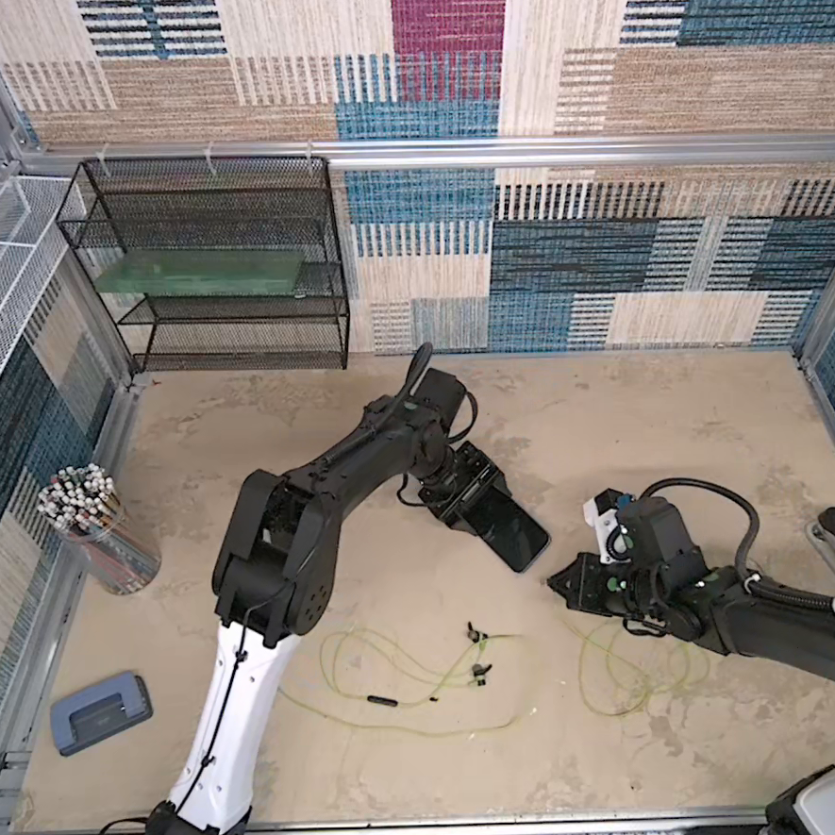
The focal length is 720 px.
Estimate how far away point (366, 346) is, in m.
1.253
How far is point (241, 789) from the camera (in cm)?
65.9
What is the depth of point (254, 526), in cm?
62.8
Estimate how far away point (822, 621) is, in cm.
55.5
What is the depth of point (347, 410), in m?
1.171
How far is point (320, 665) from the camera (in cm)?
89.9
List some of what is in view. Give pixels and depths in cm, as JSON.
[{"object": "green board on shelf", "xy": [149, 272], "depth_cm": 99.6}, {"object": "blue grey stapler", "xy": [116, 702], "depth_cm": 84.8}, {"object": "cup of coloured pencils", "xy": [120, 556], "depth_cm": 91.2}, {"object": "black handled tool", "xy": [832, 530], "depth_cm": 96.1}, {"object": "black wire mesh shelf", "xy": [190, 257], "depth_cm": 108.5}]
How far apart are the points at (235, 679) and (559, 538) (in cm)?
51.8
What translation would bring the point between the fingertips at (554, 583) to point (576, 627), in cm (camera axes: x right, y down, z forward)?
3.1, 6.0, 1.0
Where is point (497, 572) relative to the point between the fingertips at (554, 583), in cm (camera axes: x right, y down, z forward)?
-6.7, 0.0, 7.3
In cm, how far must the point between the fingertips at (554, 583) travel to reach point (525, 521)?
10.0
